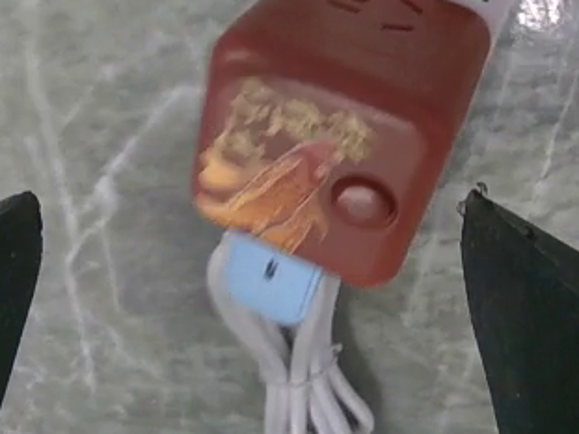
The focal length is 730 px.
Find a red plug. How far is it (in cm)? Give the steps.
Pixel: (343, 81)
Endpoints: (211, 65), (445, 161)
Span in the image = sqrt((445 - 211)^2 + (161 - 65)^2) = 253 px
Actual span: about 5.6 cm
Depth = focal length * actual span / span in the image = 730 * 5.6 / 253 = 16.2 cm
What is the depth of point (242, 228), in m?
0.183
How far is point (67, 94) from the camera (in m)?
0.322
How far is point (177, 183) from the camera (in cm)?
32.0
